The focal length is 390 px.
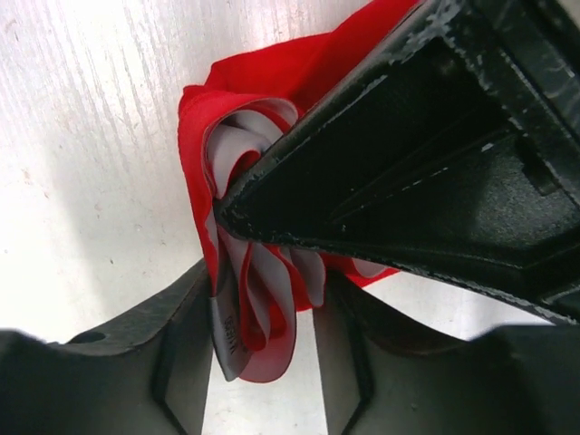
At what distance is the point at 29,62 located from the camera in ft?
0.414

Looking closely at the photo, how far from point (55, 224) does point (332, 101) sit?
0.398 ft

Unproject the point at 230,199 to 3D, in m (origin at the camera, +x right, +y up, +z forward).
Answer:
(-0.017, 0.005, 0.109)

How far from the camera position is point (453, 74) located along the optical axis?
7.2 cm

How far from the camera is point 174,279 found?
16.2 cm

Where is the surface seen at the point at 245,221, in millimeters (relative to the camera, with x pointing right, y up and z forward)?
(-13, -1, 111)

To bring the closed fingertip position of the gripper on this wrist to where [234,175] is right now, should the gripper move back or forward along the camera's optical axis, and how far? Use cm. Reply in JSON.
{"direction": "back", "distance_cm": 3.9}

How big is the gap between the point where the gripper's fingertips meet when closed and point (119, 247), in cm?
5.9

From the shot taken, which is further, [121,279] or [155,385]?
[121,279]

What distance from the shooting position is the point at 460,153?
3.16 inches

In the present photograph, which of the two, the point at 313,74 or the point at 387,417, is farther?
the point at 313,74

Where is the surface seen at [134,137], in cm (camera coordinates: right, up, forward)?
(-5.6, 2.9, 14.0)

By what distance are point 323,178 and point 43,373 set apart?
0.233 feet

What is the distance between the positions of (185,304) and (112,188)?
0.243 ft

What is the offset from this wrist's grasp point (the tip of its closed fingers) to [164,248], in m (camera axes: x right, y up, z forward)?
(-0.041, 0.005, 0.008)

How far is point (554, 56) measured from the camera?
0.059 m

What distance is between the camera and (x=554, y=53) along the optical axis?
0.193ft

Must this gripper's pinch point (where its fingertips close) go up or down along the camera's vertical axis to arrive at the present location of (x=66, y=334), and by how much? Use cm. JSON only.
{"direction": "down", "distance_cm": 3.3}

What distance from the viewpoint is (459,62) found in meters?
0.067

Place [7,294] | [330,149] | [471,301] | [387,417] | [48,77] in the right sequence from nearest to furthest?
[387,417] → [330,149] → [48,77] → [7,294] → [471,301]

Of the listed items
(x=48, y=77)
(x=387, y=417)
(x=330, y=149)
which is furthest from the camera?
(x=48, y=77)

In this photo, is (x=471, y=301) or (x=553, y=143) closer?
(x=553, y=143)

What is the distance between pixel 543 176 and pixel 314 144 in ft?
0.151

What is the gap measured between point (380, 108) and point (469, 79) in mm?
16

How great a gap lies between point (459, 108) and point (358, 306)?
0.157 ft

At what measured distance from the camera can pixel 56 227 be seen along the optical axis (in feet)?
0.483

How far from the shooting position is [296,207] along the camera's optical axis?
0.103 meters
